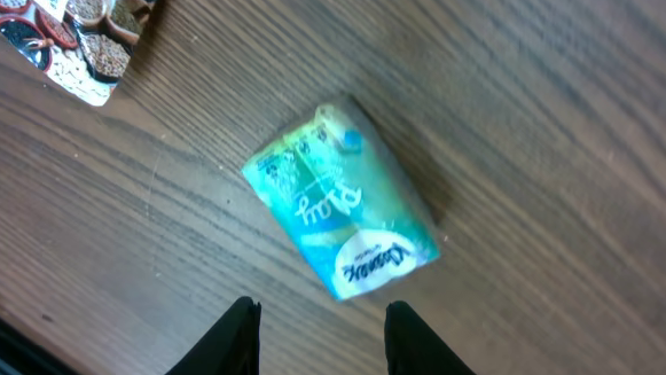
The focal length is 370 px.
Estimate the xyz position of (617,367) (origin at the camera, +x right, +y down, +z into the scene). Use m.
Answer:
(0.133, 0.084, 0.173)

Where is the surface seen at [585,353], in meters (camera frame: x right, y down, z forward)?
(0.119, 0.078, 0.174)

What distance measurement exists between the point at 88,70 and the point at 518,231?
0.191 metres

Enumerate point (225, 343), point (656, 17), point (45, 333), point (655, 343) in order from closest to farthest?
point (225, 343), point (656, 17), point (655, 343), point (45, 333)

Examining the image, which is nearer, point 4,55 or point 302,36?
point 302,36

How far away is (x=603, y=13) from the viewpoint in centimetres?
12.8

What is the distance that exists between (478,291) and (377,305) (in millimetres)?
49

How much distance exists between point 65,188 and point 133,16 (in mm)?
116

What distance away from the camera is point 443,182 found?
160mm

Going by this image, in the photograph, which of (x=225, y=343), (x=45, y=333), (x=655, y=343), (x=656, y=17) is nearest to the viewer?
(x=225, y=343)

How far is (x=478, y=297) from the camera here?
0.176 metres

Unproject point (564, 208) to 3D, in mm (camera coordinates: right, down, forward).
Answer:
(96, 9, 153)

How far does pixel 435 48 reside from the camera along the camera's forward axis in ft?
0.469

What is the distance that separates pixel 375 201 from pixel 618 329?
0.130 metres

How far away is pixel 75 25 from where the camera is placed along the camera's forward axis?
5.43 inches

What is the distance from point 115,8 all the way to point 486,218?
17.2 centimetres

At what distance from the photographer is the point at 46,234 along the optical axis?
0.222 m

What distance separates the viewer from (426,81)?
0.484 ft

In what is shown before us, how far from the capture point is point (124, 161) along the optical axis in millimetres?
192

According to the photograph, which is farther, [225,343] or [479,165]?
[479,165]

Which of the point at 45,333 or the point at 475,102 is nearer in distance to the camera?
the point at 475,102

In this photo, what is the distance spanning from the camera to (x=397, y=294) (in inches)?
7.26

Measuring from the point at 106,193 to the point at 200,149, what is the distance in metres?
0.067
